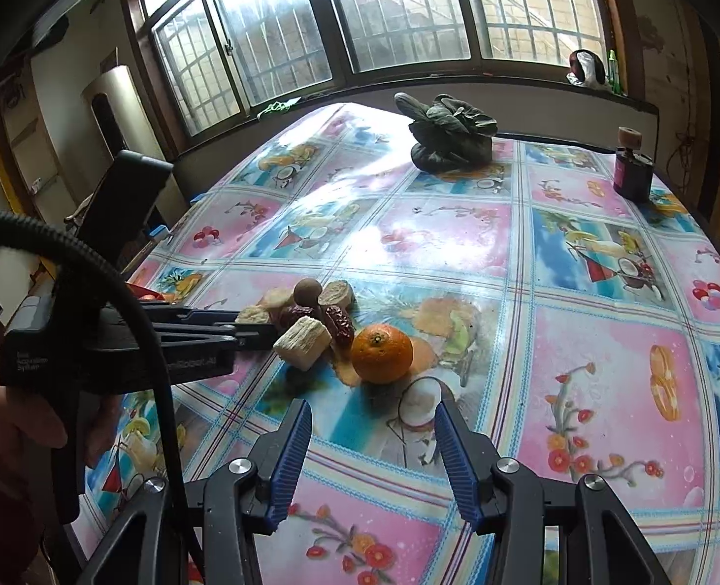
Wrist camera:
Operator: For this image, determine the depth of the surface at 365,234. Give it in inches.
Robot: around 11.5 inches
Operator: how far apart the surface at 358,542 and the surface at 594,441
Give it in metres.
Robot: around 0.125 metres
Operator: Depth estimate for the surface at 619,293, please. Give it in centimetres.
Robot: around 16.4 centimetres
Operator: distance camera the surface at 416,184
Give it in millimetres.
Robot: around 365 millimetres
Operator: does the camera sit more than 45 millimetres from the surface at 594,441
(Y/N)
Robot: Y
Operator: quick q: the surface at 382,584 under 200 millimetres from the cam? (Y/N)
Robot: Y
